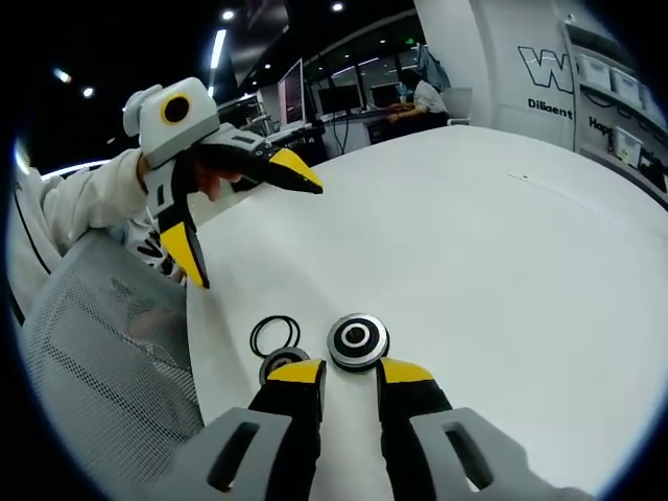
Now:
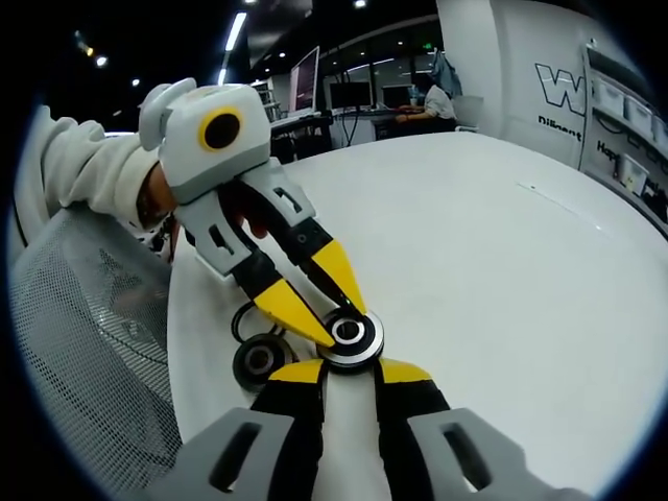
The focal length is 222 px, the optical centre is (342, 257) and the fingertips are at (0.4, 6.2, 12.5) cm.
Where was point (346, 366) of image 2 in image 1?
[351, 367]
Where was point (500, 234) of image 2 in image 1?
[494, 229]
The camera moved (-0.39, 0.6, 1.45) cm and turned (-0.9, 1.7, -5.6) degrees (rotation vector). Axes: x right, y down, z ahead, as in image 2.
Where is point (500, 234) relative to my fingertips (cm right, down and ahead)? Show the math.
In image 1: (494, 229)
Lens distortion: too large to triangulate
Depth ~ 20.7 cm
Right of the camera ~ 18.1 cm
Down from the camera ~ -2.6 cm
From the fingertips = (right, down, depth) - fingertips = (18.1, -2.6, 20.7) - (0.4, 6.2, 12.5) = (17.7, -8.8, 8.2) cm
Between the fingers? no
